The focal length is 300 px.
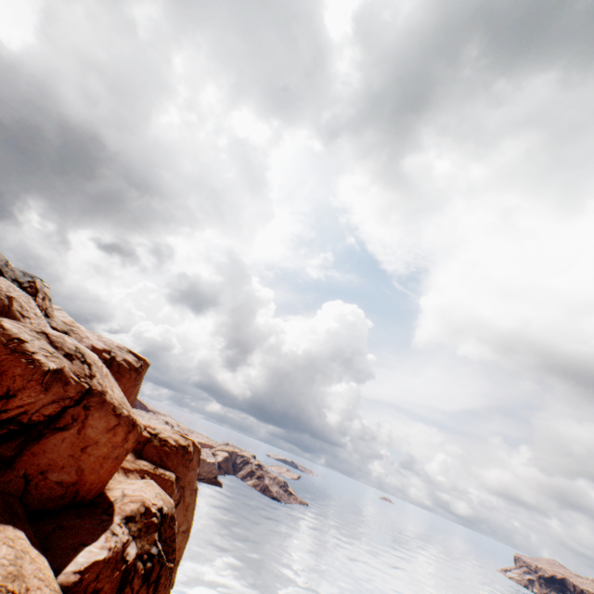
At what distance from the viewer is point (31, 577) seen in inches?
648

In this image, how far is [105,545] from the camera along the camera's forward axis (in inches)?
878

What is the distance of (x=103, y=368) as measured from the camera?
31578mm

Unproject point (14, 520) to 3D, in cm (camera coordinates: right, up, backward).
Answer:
(-1757, -1388, -1847)

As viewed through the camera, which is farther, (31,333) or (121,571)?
(31,333)

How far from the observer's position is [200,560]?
5638cm

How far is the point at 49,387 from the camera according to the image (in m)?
23.8

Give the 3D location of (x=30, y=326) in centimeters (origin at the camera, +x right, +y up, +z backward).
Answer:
(-2337, -256, -2602)

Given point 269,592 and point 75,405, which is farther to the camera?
point 269,592

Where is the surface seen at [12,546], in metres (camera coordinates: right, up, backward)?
(-16.15, -14.15, -16.86)

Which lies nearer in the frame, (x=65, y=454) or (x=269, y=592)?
(x=65, y=454)

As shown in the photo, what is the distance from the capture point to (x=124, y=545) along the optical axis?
79.1 feet

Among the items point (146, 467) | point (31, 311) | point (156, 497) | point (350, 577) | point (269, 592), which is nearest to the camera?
point (31, 311)

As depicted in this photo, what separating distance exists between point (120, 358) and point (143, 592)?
74.4 ft

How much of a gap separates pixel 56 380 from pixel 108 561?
1410cm

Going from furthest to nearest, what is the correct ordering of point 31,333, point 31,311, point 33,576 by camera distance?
point 31,311
point 31,333
point 33,576

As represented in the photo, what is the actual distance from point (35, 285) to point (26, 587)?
81.7 ft

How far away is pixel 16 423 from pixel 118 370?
13.6 metres

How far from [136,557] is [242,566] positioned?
49.1 meters

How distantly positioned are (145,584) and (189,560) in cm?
4012

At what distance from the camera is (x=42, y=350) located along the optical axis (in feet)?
80.4

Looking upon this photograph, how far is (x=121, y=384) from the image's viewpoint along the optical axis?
118ft

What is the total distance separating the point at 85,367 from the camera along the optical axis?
92.1 ft
